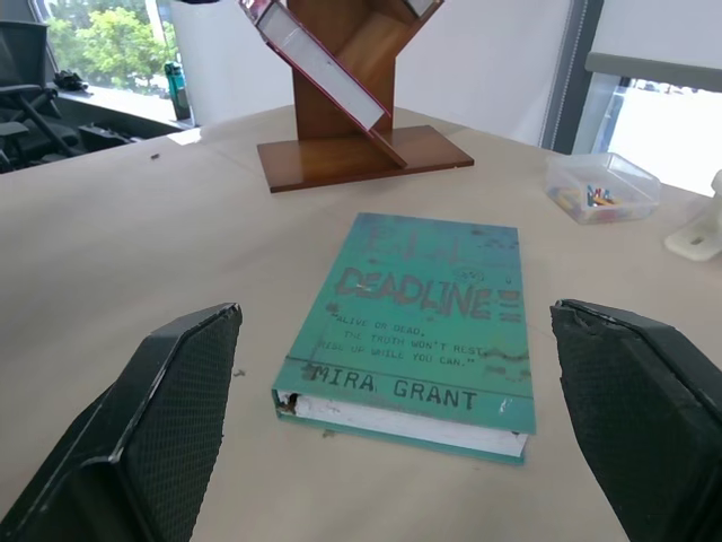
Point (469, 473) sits 254mm from the camera.
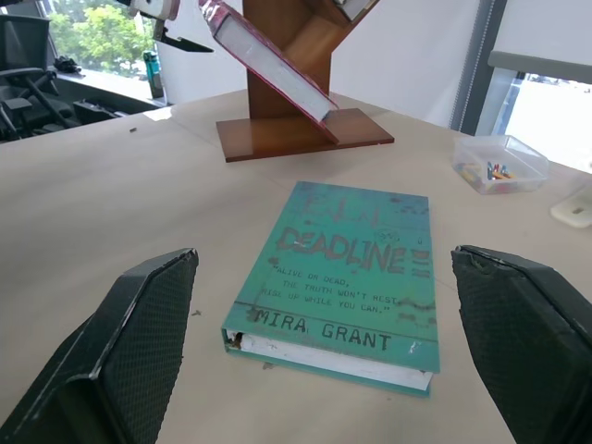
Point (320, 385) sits 264mm from the camera.
